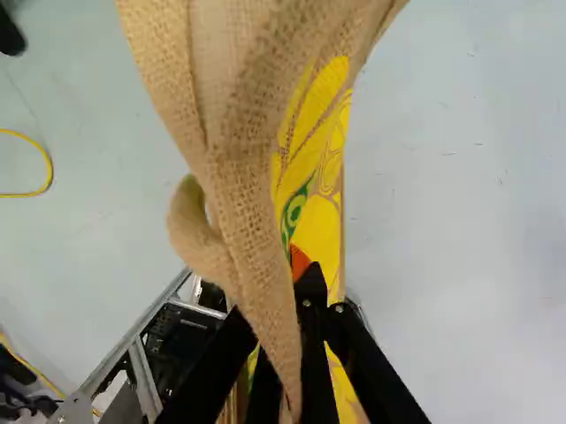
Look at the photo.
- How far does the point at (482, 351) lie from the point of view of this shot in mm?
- From where the picture was taken, the point at (482, 351) is about 885 mm away.
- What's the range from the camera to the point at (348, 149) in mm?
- Looking through the camera, the point at (348, 149) is about 633 mm away.
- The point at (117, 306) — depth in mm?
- The point at (117, 306) has a depth from the camera of 822 mm.
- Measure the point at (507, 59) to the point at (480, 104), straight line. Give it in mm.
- The real-world distance between the point at (507, 59) and the point at (480, 104) is approximately 127 mm.
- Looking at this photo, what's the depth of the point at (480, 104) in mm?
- The camera sees the point at (480, 104) at a depth of 583 mm.
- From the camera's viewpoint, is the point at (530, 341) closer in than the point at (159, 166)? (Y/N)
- N
